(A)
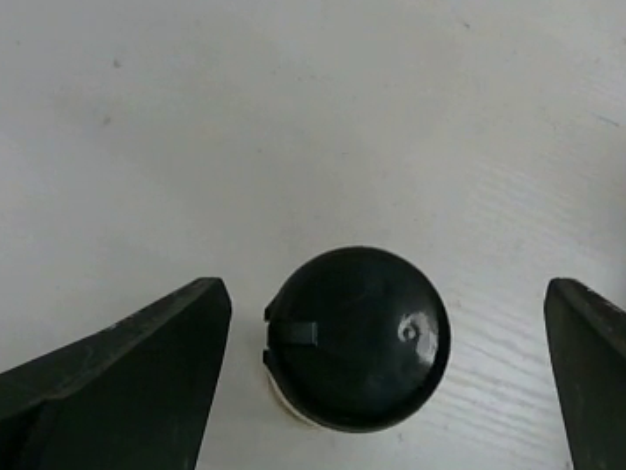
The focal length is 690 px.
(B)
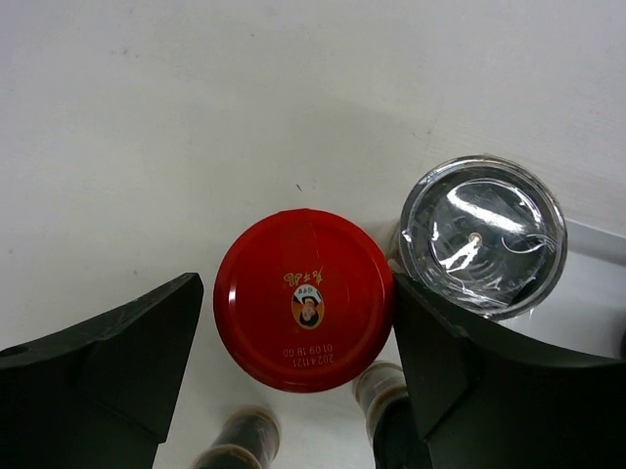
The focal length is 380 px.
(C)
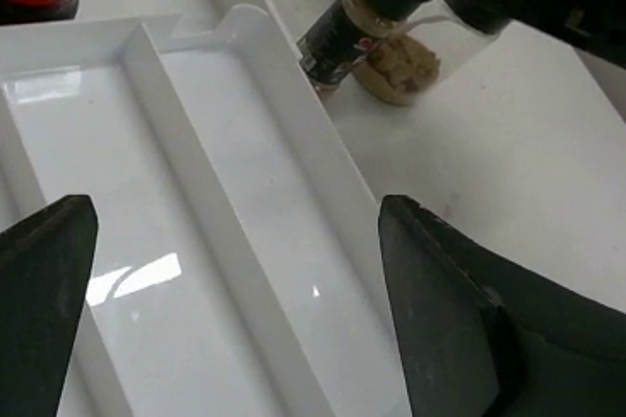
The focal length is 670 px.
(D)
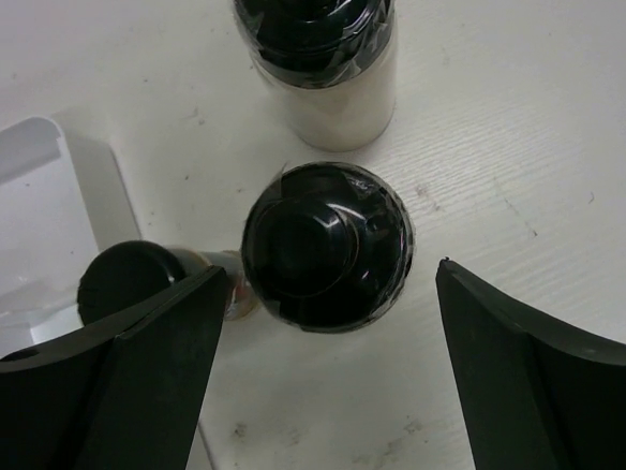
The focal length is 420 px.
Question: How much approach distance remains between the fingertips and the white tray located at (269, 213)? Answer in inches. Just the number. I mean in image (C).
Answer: 4.4

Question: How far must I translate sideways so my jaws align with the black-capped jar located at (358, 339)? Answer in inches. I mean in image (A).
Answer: left: 0.2

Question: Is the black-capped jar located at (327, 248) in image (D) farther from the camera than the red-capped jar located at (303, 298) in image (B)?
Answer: no

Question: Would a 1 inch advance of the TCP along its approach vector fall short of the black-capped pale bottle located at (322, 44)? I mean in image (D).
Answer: yes

